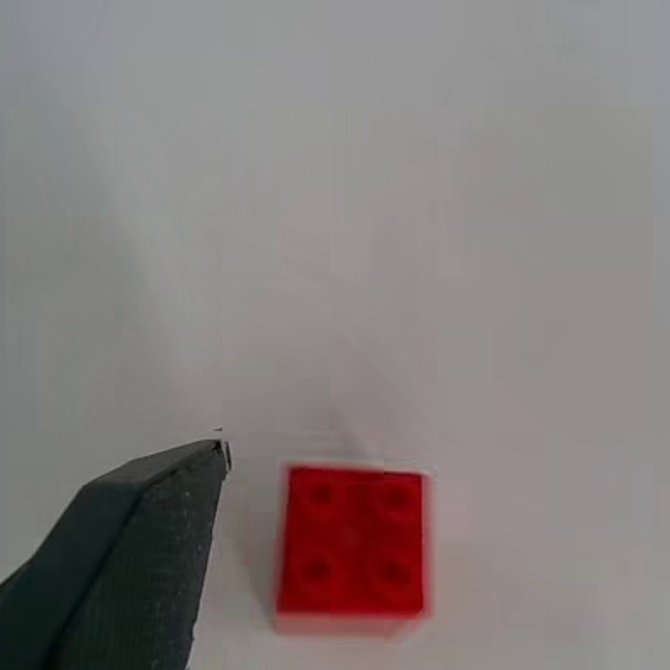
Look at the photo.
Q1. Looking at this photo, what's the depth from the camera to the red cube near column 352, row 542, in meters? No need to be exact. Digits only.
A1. 0.14

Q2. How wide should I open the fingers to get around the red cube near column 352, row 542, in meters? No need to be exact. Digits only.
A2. 0.03

